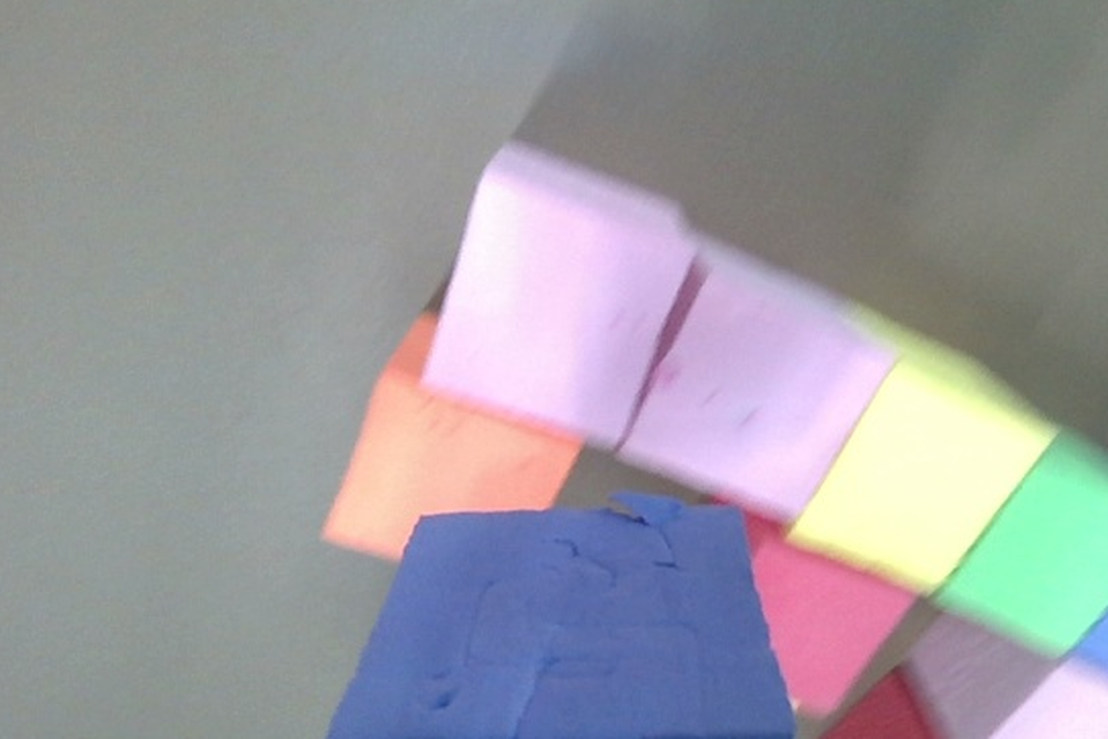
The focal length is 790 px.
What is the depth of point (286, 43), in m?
0.238
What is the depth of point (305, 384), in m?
0.286
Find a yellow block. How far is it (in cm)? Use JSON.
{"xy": [943, 444], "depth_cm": 23.4}
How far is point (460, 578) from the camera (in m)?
0.127
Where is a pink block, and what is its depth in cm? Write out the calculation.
Position in the image: (576, 260)
Opposite edges: (458, 259), (660, 334)
Span in the image = sqrt((660 - 458)**2 + (334 - 259)**2) = 215 px
True span ~ 5.7 cm
Depth = focal length * true span / span in the image = 790 * 5.7 / 215 = 20.9 cm
